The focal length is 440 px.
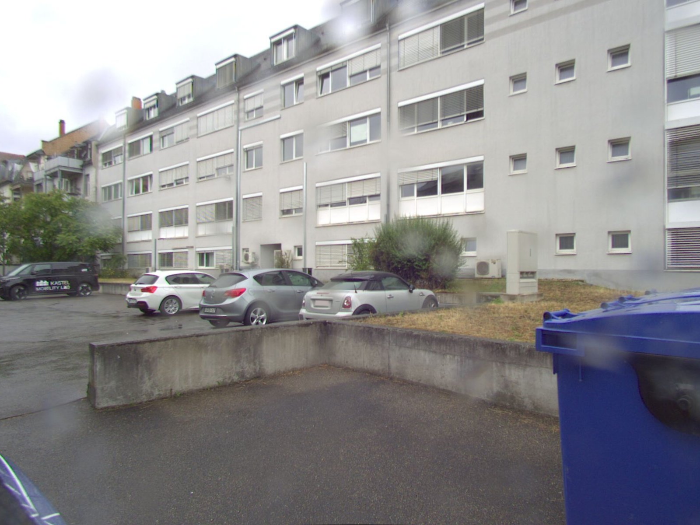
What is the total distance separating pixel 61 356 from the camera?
7.67 m

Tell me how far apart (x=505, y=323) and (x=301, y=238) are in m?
18.5

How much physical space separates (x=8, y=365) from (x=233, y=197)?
2193 cm

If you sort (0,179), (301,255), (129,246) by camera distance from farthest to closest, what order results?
(0,179), (129,246), (301,255)

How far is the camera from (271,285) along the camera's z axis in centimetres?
1079

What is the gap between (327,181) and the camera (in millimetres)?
22884

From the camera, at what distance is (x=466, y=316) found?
24.6 feet

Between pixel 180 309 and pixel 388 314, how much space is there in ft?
30.4

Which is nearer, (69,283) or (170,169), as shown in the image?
(69,283)

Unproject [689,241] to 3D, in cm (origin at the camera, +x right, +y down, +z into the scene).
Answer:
(1052, -62, 1325)

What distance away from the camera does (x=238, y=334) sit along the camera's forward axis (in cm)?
1036

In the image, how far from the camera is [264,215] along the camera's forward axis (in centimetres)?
2607

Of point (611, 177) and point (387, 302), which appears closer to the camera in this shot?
point (387, 302)

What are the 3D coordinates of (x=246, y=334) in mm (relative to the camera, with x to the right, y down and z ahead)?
(-2424, 1623, 10294)

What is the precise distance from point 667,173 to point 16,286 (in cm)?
2857

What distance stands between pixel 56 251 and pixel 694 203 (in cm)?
4098

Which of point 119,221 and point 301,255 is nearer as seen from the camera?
point 301,255

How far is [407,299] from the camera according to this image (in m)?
9.81

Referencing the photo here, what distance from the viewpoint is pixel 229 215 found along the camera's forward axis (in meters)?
29.7

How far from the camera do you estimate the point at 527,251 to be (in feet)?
34.5

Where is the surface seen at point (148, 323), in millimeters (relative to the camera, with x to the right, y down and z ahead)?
(-6232, 1841, 13694)

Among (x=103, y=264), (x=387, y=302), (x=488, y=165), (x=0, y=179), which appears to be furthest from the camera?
(x=0, y=179)

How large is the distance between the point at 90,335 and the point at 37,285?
16.3 metres
